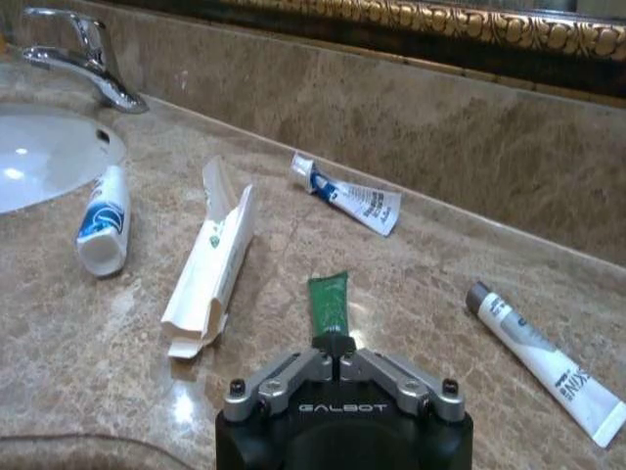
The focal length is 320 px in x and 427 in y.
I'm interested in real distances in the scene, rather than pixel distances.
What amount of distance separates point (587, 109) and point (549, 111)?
3.1 cm

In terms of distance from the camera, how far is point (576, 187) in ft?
1.118

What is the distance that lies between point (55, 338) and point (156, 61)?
1.613ft

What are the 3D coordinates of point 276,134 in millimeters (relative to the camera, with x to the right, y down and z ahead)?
(-64, -134, 534)

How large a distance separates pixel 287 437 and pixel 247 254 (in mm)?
225

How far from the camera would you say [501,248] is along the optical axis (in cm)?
35.8

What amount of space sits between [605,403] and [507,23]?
0.267 m

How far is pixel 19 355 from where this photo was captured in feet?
0.747

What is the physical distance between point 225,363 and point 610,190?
15.74 inches

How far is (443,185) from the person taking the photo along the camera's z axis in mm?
412

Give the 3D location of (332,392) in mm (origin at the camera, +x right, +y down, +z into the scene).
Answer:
(8, 49, 139)

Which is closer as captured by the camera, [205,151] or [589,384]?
[589,384]

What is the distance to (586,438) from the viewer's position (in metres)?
0.213

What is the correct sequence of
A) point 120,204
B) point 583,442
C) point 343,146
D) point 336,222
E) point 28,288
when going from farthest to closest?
point 343,146 → point 336,222 → point 120,204 → point 28,288 → point 583,442

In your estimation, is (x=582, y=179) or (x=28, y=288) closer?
(x=28, y=288)

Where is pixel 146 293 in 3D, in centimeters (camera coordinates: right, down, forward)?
(-14.7, 3.4, 27.8)

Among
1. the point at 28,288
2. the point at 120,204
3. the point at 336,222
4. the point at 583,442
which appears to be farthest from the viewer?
the point at 336,222

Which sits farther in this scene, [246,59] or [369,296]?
[246,59]

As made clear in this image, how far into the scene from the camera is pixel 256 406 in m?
0.125

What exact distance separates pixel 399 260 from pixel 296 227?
0.117m

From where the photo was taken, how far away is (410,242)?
1.165 feet

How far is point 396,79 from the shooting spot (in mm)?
405

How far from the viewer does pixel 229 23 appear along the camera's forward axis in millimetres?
516
